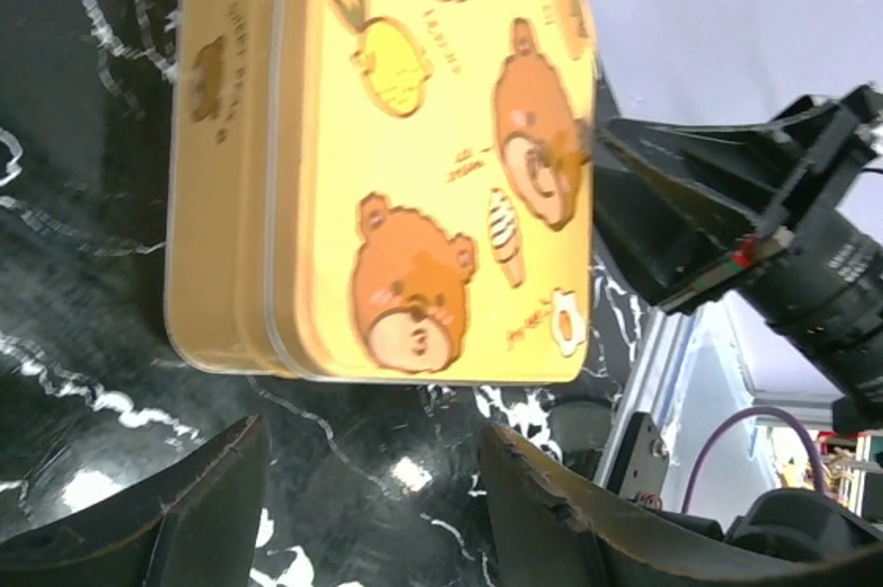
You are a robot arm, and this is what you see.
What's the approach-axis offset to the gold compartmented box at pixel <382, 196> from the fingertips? 0.073 m
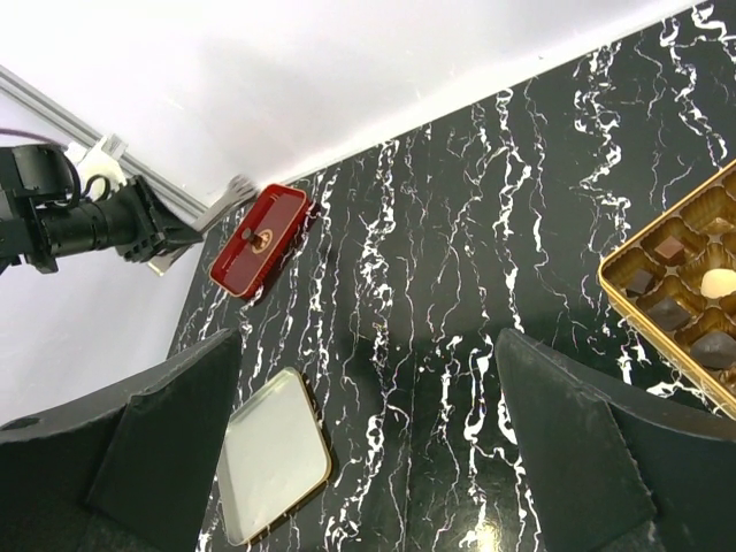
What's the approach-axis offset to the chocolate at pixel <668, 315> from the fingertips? 0.152 m
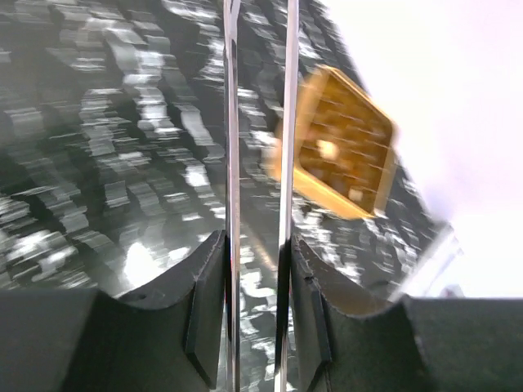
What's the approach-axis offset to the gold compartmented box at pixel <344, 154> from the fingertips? 0.304 m
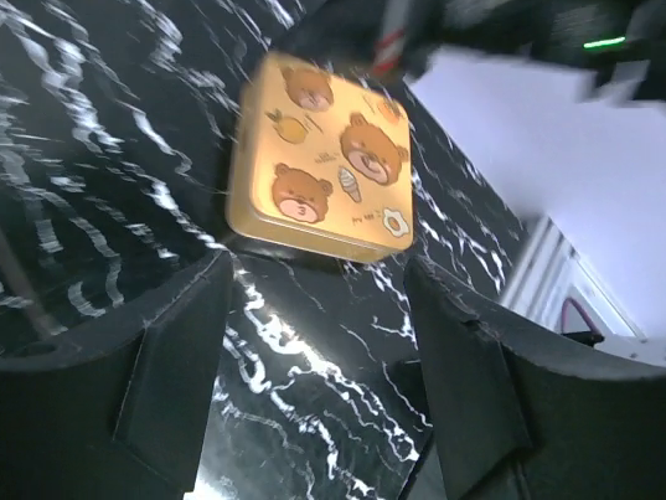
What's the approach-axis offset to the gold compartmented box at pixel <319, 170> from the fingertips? 0.248 m
